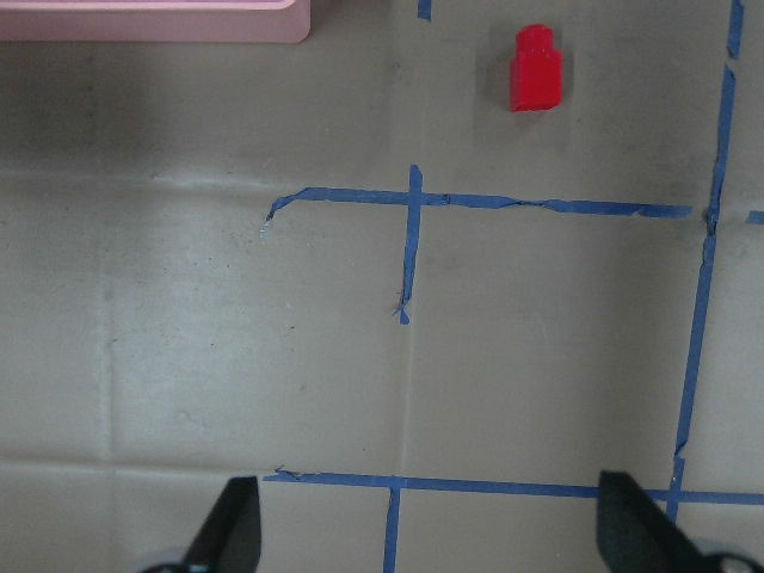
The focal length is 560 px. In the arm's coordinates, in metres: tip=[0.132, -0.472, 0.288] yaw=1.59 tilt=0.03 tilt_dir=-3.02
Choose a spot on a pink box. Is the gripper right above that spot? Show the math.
Pink box: at (51, 20)
Where the gripper would land: (401, 328)
Gap right in the picture ~ -0.228 m
Gap up in the picture ~ 0.223 m
Picture right, in the arm's axes = (cos(yaw), sin(yaw)) = (cos(1.59), sin(1.59)) = (-0.019, 1.000)
Picture up, in the arm's axes = (-sin(yaw), cos(yaw)) = (-1.000, -0.019)
Move = gap right * picture right + gap up * picture up = -0.228 * (-0.019, 1.000) + 0.223 * (-1.000, -0.019) = (-0.219, -0.232) m
New position = tip + move = (0.132, -0.472) + (-0.219, -0.232) = (-0.087, -0.704) m
Distance to move = sqrt((-0.219)**2 + (-0.232)**2) = 0.319 m
Lined up (within 0.02 m)? 0.319 >= 0.02, so no
